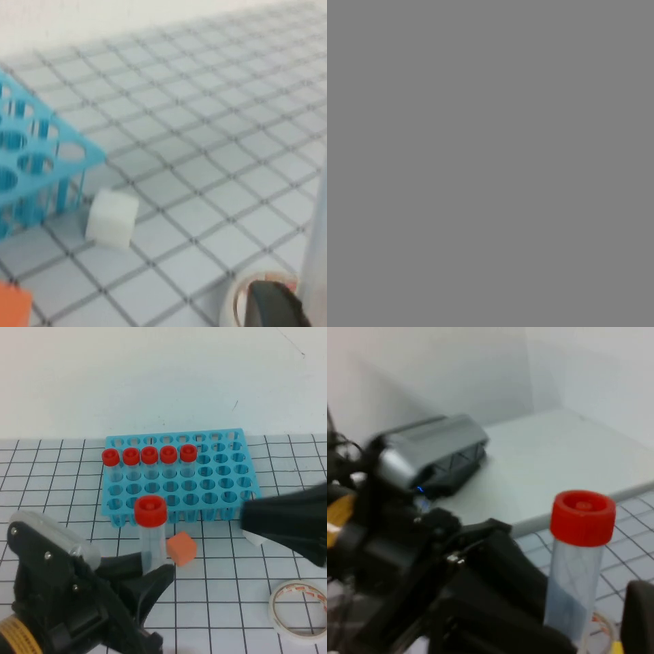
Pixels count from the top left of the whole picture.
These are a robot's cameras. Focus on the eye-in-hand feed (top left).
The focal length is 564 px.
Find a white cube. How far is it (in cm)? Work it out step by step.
Pixel: (111, 217)
Opposite edges: (106, 246), (117, 191)
Size in pixels = sqrt((117 - 106)^2 + (246 - 191)^2) = 56 px
Real size ≈ 4.5 cm
Depth = focal length * real size / size in pixels = 564 * 4.5 / 56 = 45.3 cm
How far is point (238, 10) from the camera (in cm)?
89.6
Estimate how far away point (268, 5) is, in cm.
96.1
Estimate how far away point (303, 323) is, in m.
0.093
